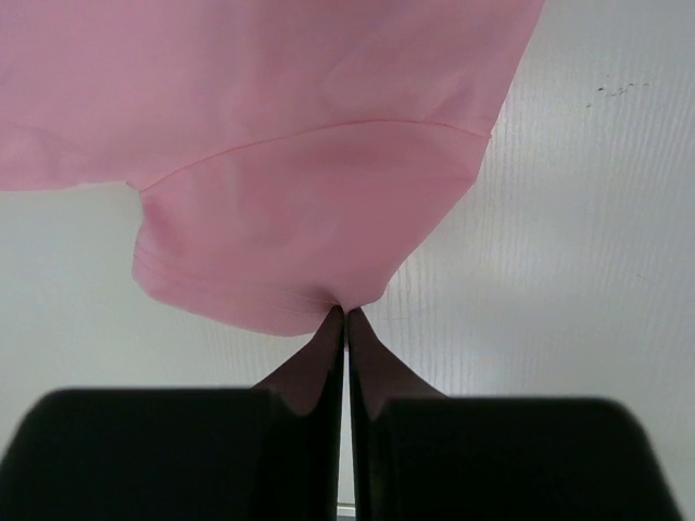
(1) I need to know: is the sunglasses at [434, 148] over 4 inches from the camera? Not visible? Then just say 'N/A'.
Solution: N/A
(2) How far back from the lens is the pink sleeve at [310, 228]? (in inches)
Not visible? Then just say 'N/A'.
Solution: Around 8 inches.
